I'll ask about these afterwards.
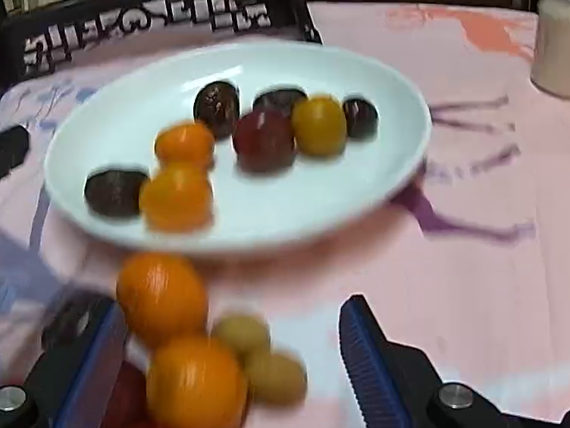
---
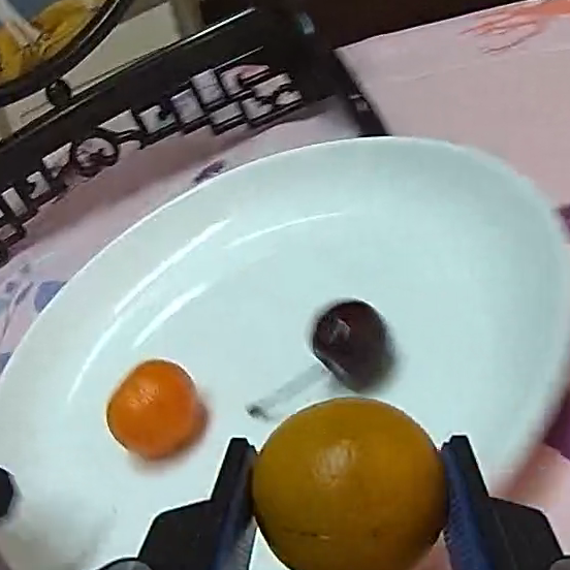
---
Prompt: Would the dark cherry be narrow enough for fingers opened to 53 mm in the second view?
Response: yes

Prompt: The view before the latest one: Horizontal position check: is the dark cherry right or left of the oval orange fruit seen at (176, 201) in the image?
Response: right

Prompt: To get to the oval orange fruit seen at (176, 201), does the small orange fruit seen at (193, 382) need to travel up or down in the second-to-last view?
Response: up

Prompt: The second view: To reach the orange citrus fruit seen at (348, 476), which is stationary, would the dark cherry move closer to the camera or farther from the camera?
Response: closer

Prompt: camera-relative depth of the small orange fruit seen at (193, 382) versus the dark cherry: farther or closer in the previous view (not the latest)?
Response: closer

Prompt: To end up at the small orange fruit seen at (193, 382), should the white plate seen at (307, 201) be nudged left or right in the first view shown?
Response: left

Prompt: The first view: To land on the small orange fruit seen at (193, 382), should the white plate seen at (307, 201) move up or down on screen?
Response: down

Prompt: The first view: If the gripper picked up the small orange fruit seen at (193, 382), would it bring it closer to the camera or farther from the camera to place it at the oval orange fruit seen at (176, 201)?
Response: farther

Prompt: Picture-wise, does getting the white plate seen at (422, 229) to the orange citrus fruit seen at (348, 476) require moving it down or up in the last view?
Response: down

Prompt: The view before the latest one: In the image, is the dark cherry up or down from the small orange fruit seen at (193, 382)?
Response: up

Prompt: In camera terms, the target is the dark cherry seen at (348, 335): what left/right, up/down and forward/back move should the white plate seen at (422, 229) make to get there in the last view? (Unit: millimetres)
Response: 33 left, then 43 down, then 62 back

